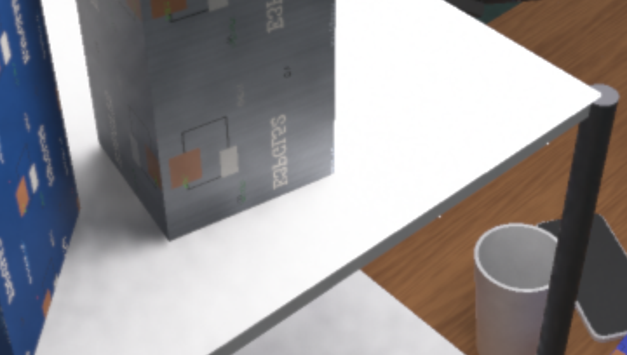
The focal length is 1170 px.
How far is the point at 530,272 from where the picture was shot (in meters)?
0.99

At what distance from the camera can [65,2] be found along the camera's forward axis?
568 mm

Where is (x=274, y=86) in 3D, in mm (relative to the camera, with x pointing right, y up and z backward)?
(-14, 33, -428)

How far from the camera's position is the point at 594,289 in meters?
1.06

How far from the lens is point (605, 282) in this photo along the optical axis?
1.06 meters

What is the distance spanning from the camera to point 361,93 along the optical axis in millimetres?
516

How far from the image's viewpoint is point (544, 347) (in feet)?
2.05

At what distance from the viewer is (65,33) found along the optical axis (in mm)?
549

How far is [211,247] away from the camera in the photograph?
44.6cm

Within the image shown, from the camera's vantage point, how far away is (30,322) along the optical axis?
0.40 meters
